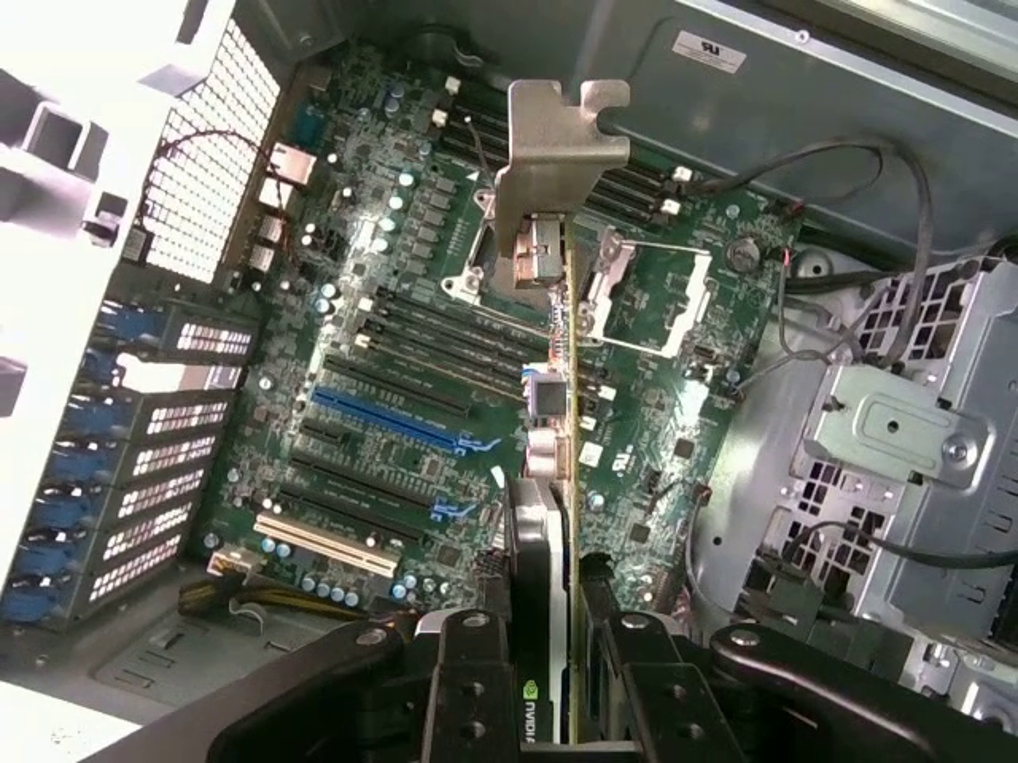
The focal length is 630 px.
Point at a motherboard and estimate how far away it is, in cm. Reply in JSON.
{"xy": [384, 428], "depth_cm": 37.4}
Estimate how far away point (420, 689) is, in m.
0.100
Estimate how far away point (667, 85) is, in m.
0.309
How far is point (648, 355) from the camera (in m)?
0.381
